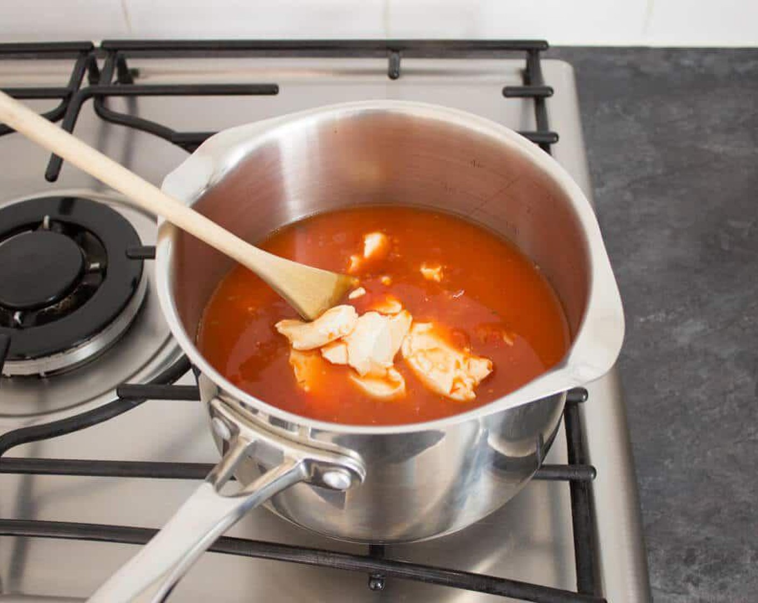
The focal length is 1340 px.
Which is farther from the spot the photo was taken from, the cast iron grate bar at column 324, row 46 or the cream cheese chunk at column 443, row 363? The cast iron grate bar, by depth.
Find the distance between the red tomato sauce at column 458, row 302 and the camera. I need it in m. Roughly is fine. Its depth is about 0.63 m.
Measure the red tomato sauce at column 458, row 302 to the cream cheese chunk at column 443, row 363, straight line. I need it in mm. Somewhere around 54 mm.
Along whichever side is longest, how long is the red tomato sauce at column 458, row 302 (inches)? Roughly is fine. Around 7 in long.
